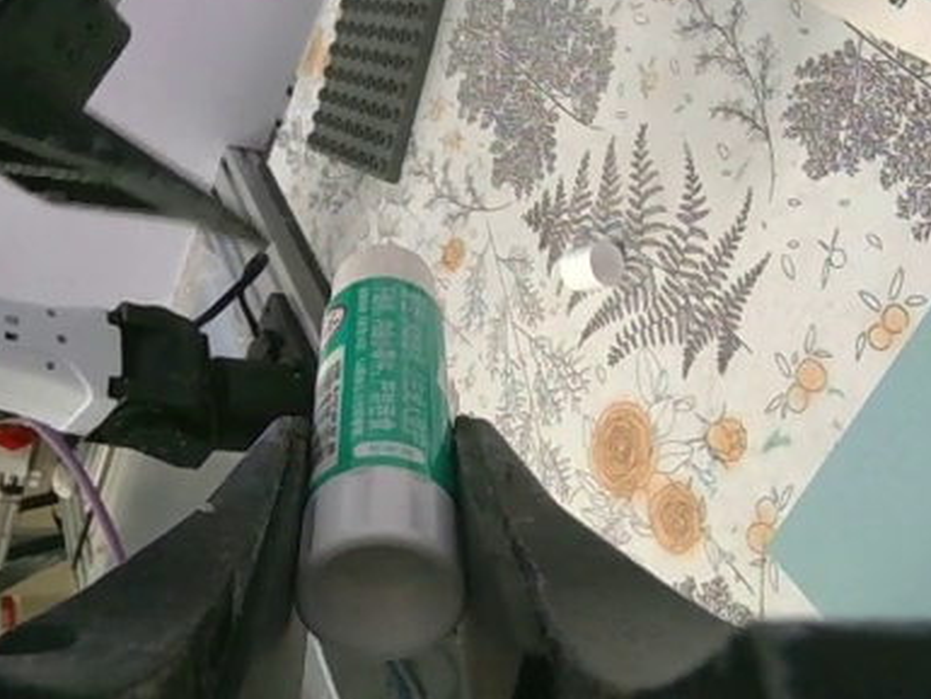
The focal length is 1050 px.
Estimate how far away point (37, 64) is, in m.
0.293
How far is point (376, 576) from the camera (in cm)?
11.5
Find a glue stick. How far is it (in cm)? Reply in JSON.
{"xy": [383, 576], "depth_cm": 11.5}
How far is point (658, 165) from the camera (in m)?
0.444
